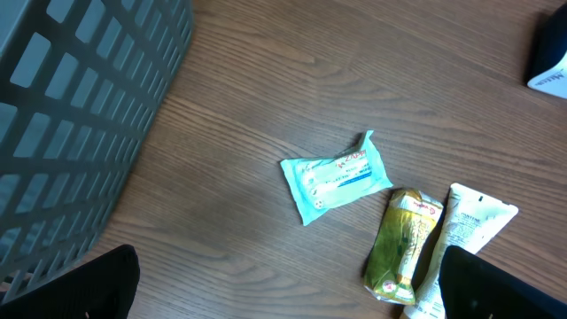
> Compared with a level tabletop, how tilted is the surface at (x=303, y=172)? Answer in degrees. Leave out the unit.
17
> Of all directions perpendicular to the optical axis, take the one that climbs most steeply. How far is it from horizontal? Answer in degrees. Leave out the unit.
6
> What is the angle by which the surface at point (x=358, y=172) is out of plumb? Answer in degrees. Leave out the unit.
79
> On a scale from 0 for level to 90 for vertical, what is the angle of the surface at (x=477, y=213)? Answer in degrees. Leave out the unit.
38
